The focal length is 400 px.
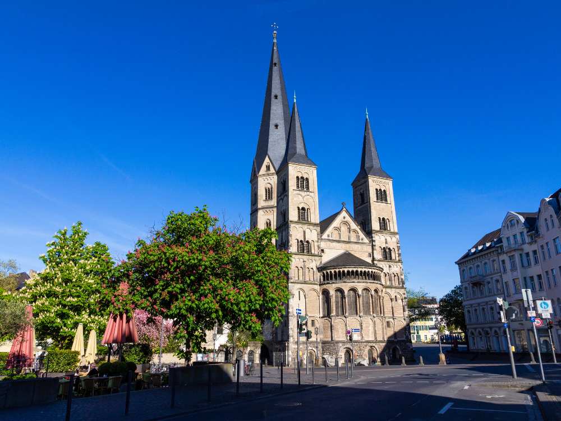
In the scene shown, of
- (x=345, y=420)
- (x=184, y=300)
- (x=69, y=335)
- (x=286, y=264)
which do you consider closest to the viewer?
(x=345, y=420)

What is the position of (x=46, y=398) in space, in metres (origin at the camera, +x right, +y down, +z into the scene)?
(-9.04, 7.24, 15.41)

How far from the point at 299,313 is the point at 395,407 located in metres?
12.4

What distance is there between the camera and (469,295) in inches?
2459

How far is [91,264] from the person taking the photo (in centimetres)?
3550

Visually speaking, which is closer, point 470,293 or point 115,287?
point 115,287

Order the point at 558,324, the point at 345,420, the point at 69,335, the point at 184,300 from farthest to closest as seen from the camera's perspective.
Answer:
the point at 558,324
the point at 69,335
the point at 184,300
the point at 345,420

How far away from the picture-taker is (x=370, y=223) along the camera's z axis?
61.0 metres

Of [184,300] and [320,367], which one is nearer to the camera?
[184,300]

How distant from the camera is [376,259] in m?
58.7

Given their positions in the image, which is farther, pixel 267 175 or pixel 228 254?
pixel 267 175

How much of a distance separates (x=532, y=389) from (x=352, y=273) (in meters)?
34.2

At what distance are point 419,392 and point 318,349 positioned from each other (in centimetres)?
3436

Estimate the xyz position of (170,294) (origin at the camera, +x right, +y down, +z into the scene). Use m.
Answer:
(-5.92, 4.53, 21.44)

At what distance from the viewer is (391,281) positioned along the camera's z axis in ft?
190

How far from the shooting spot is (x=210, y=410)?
557 inches

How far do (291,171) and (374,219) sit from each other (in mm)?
14829

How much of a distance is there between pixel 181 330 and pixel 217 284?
339 centimetres

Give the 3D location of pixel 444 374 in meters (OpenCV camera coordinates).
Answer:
(11.46, 11.46, 27.97)

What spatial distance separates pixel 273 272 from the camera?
24.4 m

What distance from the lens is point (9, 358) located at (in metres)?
23.1

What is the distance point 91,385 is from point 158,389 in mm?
3527

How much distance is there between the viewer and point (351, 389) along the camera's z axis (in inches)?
782
